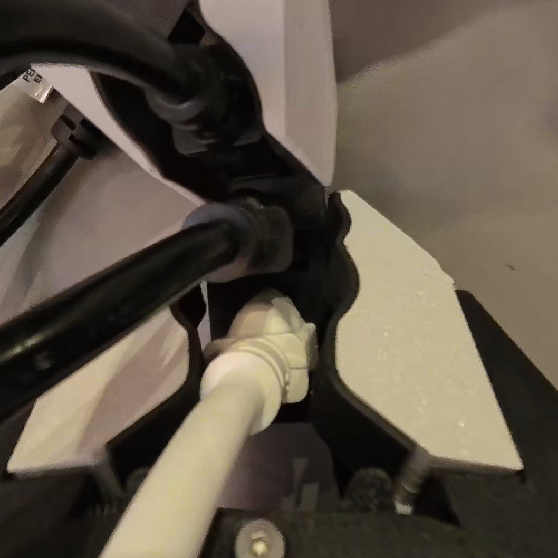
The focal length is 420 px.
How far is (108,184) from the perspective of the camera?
158 millimetres

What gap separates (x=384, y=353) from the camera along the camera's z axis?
80 millimetres

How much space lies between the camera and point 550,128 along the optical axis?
5.61 inches

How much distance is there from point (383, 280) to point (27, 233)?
0.455ft

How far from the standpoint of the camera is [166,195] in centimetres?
15.5

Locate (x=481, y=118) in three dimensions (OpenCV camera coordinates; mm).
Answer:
(69, -55, 145)

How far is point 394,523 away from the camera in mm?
54

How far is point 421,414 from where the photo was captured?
0.231 ft

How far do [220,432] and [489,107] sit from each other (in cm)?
14.0

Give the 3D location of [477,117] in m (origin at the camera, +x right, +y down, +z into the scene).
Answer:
(0.068, -0.056, 0.145)

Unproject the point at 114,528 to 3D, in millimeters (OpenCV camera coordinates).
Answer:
(-20, 29, 52)

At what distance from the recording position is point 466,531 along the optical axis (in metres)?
0.057

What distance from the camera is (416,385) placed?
0.245 ft

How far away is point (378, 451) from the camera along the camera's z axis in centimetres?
6.9
